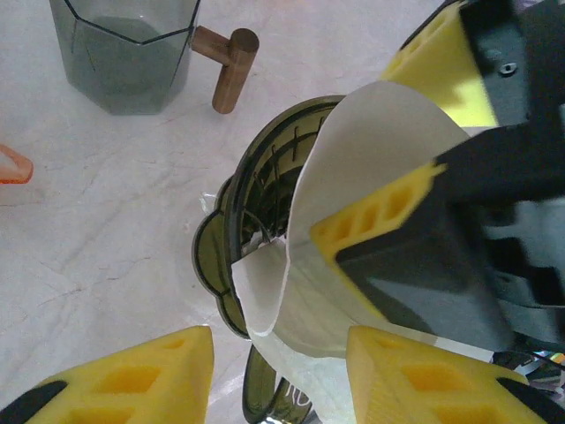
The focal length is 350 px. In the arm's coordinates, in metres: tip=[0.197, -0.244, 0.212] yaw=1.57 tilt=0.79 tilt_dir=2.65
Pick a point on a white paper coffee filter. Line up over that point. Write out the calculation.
White paper coffee filter: at (371, 150)
Where the gripper would land: (272, 342)
Offset right in the picture: about 0.033 m
Offset up in the picture: about 0.060 m
Picture right, in the arm's axes = (cos(yaw), sin(yaw)) = (cos(1.57), sin(1.57)) = (0.001, 1.000)
Picture up, in the arm's axes = (-sin(yaw), cos(yaw)) = (-1.000, 0.001)
Move = offset right * picture right + offset up * picture up = 0.033 * (0.001, 1.000) + 0.060 * (-1.000, 0.001) = (-0.060, 0.033) m
Goal = tip + move = (0.197, -0.244) + (-0.060, 0.033) = (0.137, -0.211) m
Distance to move = sqrt((-0.060)^2 + 0.033^2) = 0.068 m
Lined up before moving (within 0.02 m)? 0.068 >= 0.02, so no
